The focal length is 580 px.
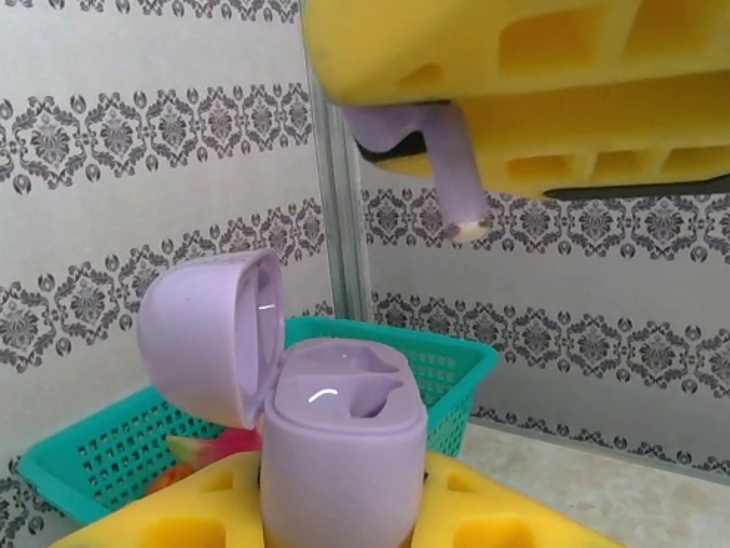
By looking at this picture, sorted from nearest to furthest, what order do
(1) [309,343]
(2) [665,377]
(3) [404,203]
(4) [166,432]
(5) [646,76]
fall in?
(5) [646,76] → (1) [309,343] → (4) [166,432] → (2) [665,377] → (3) [404,203]

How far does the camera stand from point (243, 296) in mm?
78

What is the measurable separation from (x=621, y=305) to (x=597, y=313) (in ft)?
0.08

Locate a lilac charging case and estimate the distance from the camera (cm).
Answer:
(340, 488), 6.4 cm

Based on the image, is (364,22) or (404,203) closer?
(364,22)

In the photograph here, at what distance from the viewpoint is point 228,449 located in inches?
17.50

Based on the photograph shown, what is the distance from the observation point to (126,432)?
500 millimetres

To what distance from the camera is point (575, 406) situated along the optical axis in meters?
0.65

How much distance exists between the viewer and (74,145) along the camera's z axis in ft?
1.51

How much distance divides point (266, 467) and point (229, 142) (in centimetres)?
56.4

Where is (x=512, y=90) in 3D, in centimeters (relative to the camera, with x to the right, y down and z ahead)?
(1.8, -2.2, 7.2)

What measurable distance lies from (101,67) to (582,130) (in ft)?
1.60

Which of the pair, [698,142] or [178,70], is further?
[178,70]

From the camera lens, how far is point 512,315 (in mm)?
659

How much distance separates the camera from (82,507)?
0.37 metres

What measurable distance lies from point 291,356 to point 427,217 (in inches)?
24.11

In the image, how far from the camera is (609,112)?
0.274ft

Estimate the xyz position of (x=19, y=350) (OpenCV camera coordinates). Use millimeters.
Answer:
(-268, 60, 434)
